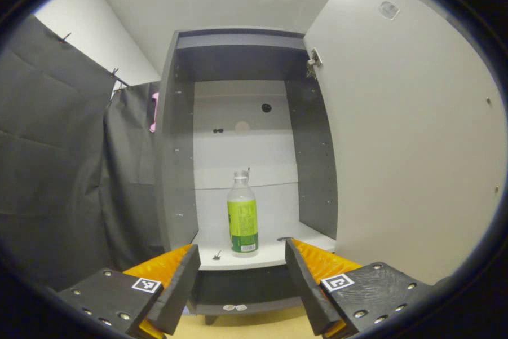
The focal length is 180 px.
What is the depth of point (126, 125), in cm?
108.6
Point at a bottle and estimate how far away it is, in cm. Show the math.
Location: (241, 198)
Edge pixels: (228, 212), (256, 210)
Size in the image = √((256 − 228)² + (212 − 210)²) = 28 px
Physical size ≈ 6.1 cm
Distance from the camera = focal length × physical size ÷ size in the image = 180 × 6.1 ÷ 28 = 39.2 cm
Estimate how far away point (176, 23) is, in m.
1.799
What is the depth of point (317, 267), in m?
0.086
